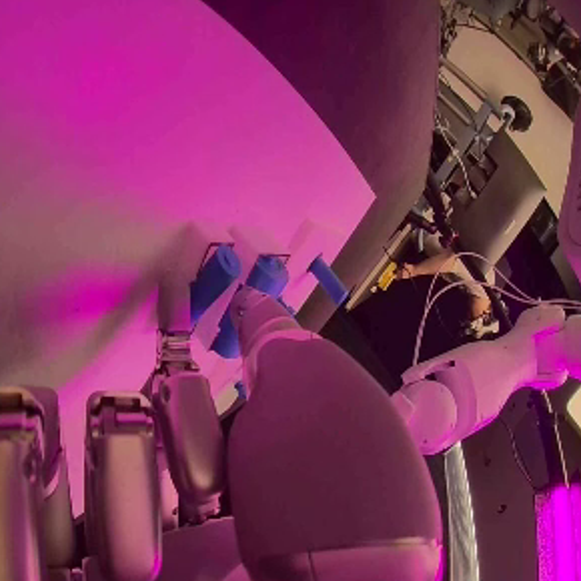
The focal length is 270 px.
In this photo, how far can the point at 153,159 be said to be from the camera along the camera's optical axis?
8.1 cm

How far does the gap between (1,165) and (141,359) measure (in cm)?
12.1

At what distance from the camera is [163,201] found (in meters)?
0.095

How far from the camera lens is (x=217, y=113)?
0.304 ft

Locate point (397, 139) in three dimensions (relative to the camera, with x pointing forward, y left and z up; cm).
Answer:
(28.1, -12.0, 13.3)

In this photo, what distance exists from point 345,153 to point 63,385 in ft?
0.706

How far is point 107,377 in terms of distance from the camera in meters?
0.122

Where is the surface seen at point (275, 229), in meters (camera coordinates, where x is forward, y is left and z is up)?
(0.180, 0.009, 0.032)

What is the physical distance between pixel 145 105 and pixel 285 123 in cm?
7.3

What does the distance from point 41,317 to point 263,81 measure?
4.41 inches

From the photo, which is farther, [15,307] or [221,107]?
[221,107]

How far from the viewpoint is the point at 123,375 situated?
134 mm

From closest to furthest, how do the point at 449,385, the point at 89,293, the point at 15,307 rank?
the point at 15,307 < the point at 89,293 < the point at 449,385

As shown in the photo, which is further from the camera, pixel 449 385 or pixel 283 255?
pixel 449 385

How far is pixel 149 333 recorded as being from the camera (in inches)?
5.26

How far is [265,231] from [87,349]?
11.5 centimetres

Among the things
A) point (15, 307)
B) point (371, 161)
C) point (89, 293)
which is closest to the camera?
point (15, 307)

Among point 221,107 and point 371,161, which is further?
point 371,161

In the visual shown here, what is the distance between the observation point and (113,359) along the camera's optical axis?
0.119m

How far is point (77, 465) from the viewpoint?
0.137 metres

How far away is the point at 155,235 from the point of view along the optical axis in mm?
101

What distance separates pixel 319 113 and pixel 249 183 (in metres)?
0.054

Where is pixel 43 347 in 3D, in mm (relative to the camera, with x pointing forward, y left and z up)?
(76, 96, -13)
